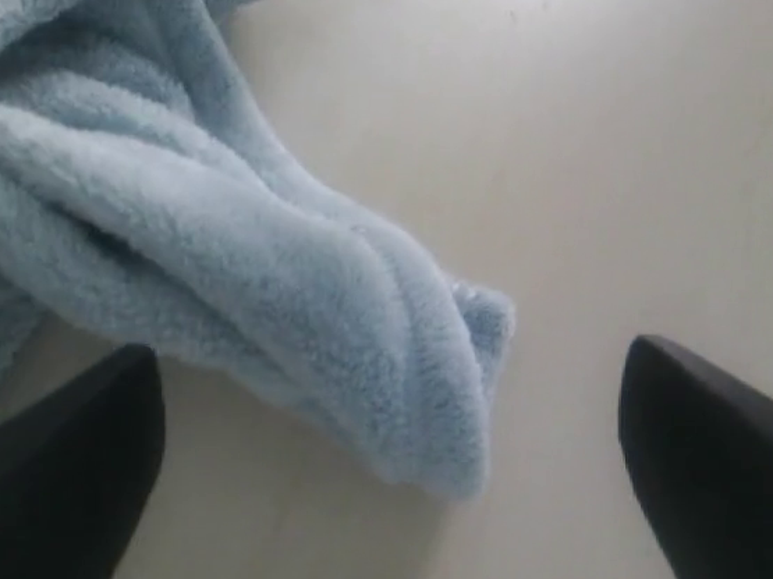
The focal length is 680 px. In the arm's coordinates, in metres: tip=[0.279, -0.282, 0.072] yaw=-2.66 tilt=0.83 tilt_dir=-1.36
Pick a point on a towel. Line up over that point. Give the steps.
Towel: pixel (131, 201)
Spot straight below the gripper: (317, 471)
Offset right in the picture ≈ -0.052 m
Offset up in the picture ≈ 0.049 m
Picture right, in the arm's axes = (cos(yaw), sin(yaw)) = (cos(-2.66), sin(-2.66)) = (-0.886, -0.463)
Picture up, in the arm's axes = (-sin(yaw), cos(yaw)) = (0.463, -0.886)
Move = offset right * picture right + offset up * picture up = -0.052 * (-0.886, -0.463) + 0.049 * (0.463, -0.886) = (0.069, -0.019) m
Target = tip + move = (0.279, -0.282) + (0.069, -0.019) = (0.348, -0.301) m
Length of the move = sqrt(0.069^2 + (-0.019)^2) = 0.072 m
Already lined up (within 0.02 m)? 0.072 >= 0.02, so no
